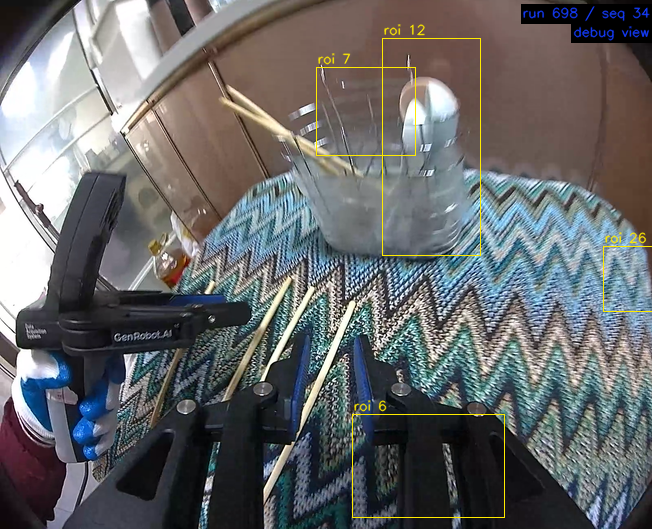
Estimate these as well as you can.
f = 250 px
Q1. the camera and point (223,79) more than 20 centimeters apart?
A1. yes

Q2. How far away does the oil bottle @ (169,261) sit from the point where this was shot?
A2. It's about 80.4 centimeters away.

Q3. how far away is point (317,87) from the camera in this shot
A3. 27.7 centimeters.

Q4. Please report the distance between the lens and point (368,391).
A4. Roughly 8.1 centimeters.

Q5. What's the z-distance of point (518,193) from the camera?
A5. The camera is 22.9 centimeters from point (518,193).

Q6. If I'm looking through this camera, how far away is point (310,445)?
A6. 14.9 centimeters from the camera.

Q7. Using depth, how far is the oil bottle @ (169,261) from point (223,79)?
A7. I get 71.6 centimeters.

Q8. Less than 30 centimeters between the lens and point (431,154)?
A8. yes

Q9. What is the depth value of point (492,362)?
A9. Around 14.6 centimeters.

